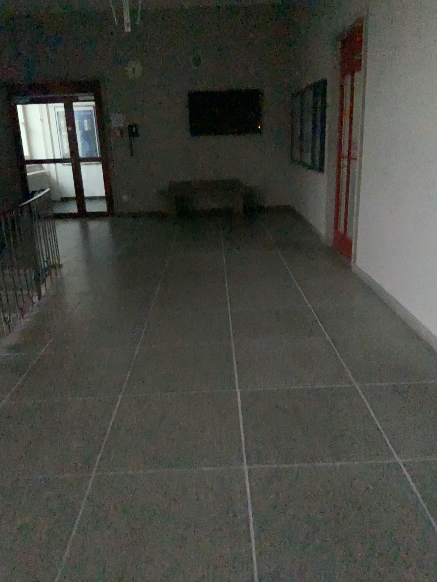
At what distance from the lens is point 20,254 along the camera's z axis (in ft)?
13.6

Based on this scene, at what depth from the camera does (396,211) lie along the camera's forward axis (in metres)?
3.85

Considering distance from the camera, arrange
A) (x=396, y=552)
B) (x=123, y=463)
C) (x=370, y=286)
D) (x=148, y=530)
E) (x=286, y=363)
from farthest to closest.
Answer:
(x=370, y=286), (x=286, y=363), (x=123, y=463), (x=148, y=530), (x=396, y=552)

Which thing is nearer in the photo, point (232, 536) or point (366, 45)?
point (232, 536)

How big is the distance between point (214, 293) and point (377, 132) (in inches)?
79.8

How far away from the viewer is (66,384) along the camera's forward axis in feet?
9.83

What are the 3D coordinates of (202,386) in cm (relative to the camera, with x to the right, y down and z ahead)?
(-9, 61, 289)

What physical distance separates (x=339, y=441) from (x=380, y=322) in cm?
156

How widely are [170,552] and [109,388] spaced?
130 centimetres

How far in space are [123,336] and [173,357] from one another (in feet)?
1.84

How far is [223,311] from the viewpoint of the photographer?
13.3 feet

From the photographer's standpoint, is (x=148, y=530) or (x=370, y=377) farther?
(x=370, y=377)

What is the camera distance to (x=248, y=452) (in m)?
2.29

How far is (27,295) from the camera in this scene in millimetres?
4168

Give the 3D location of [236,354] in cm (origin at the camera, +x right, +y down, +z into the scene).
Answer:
(13, 47, 328)

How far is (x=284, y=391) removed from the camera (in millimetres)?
2801

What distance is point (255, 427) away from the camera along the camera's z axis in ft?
8.12

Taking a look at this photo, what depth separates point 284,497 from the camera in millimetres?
1992

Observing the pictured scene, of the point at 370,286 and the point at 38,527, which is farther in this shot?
the point at 370,286

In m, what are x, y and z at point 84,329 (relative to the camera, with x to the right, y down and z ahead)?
(-1.05, 0.36, 3.82)

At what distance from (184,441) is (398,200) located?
2561 mm

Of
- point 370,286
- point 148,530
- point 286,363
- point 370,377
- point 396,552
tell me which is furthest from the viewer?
point 370,286

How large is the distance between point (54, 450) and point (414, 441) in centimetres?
173
